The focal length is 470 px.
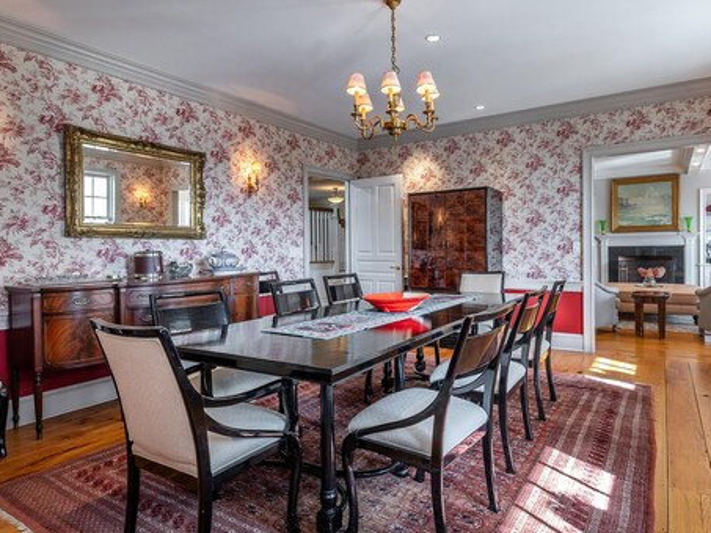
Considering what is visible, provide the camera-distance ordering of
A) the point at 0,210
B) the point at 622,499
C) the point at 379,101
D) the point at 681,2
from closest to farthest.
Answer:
the point at 622,499 < the point at 681,2 < the point at 0,210 < the point at 379,101

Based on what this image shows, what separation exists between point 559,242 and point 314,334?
3.55 m

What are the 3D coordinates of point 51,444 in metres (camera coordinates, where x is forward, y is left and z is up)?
(2.85, 1.74, -1.02)

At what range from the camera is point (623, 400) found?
3176 mm

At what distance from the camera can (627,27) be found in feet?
9.57

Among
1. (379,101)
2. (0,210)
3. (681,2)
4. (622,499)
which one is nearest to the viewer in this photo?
(622,499)

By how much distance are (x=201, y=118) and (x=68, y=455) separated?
112 inches

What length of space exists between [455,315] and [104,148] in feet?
9.46

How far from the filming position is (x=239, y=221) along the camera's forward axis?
4.58 metres

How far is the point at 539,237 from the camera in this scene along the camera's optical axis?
15.8ft

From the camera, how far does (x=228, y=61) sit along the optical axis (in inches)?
143

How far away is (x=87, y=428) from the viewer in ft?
10.1

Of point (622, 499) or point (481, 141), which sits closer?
point (622, 499)

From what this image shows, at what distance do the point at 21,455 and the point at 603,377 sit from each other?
13.1ft

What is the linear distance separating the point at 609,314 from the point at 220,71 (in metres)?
4.85

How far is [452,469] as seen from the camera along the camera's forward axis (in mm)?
2314

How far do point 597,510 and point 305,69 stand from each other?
3.48 metres

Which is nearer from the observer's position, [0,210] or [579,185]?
[0,210]

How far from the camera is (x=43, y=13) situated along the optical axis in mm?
2893

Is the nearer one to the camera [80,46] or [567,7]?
[567,7]

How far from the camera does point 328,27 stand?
301cm

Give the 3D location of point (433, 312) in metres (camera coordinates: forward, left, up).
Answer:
(2.62, -0.45, -0.26)

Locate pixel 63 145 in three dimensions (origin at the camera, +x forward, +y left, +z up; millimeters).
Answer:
(3342, 2016, 853)
